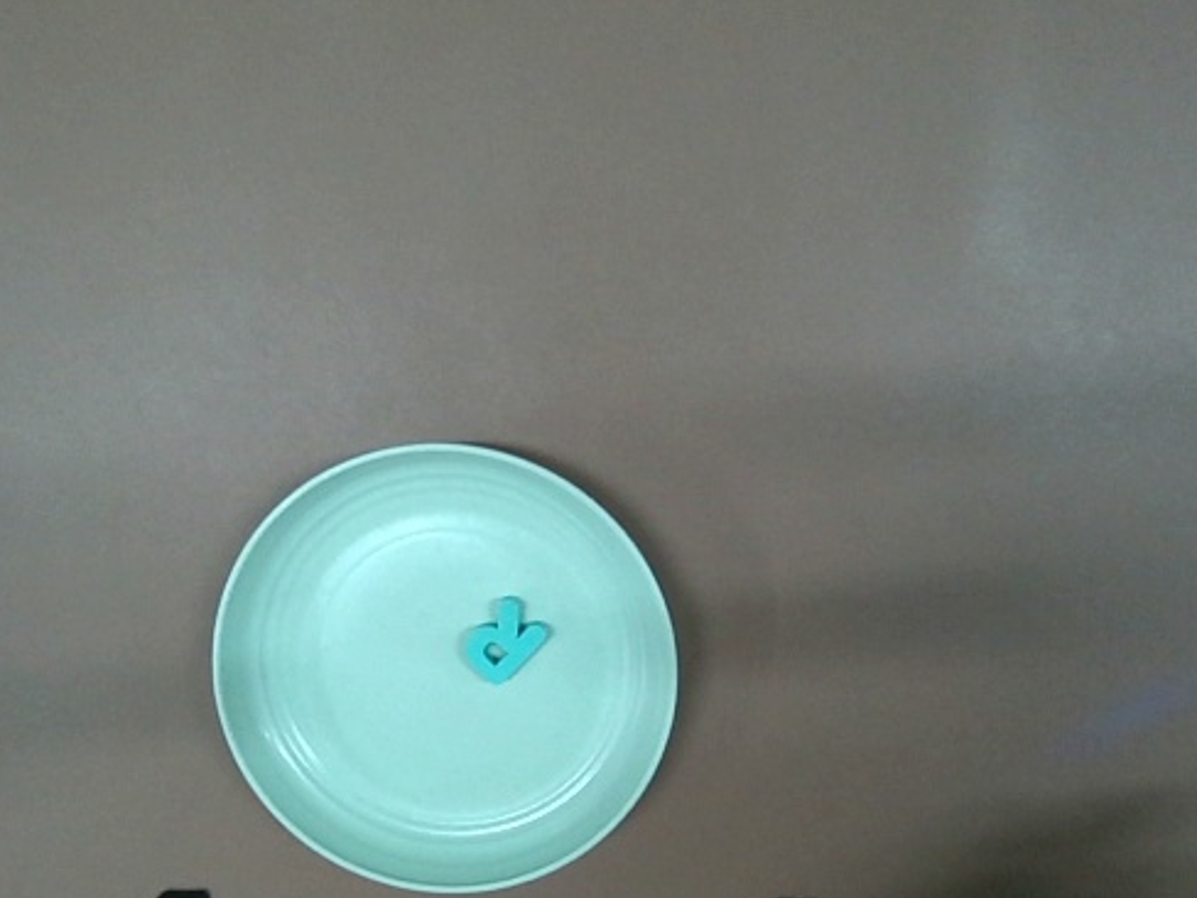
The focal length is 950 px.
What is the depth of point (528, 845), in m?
0.429
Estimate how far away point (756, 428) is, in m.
0.408
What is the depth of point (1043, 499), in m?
0.410
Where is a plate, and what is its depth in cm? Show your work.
Pixel: (445, 651)
Opposite edges: (214, 668), (675, 668)
Size in pixels = 675 - 214 = 461 px
Physical size ≈ 19.9 cm
Distance = focal length * physical size / size in pixels = 950 * 19.9 / 461 = 41.0 cm
